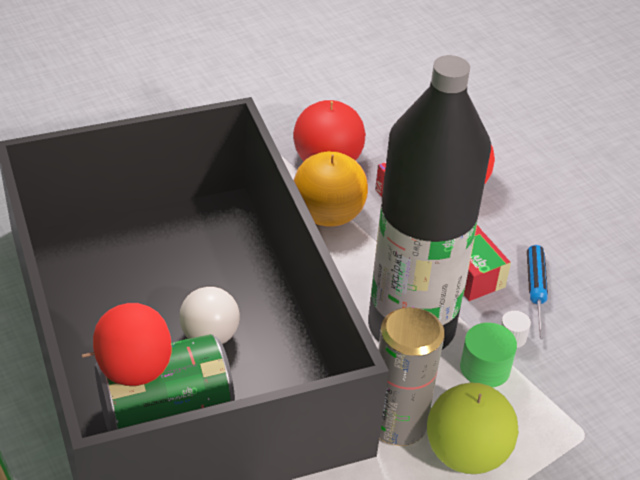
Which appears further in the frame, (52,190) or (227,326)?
(52,190)

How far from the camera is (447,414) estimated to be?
40.52 inches

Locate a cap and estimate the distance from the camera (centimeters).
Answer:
(517, 325), 116.2 centimeters

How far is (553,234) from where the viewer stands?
1291 millimetres

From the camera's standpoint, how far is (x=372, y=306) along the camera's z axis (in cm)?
115.7

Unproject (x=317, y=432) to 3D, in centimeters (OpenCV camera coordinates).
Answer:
(-0.2, 16.2, 101.5)

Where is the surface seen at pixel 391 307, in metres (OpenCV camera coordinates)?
(0.067, 0.063, 1.123)

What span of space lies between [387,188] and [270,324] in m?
0.209

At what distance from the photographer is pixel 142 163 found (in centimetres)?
124.1

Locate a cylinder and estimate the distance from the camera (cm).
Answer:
(488, 354), 111.5 cm

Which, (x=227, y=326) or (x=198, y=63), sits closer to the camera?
(x=227, y=326)

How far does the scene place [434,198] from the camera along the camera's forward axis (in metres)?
1.015

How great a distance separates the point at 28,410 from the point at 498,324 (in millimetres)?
443

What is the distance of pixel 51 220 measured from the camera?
4.106ft

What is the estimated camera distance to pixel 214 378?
104.1cm

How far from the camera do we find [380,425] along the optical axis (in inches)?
40.96

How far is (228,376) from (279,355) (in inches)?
4.34

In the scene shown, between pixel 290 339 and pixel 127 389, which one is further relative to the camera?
pixel 290 339

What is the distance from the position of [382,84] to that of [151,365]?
1.977 feet
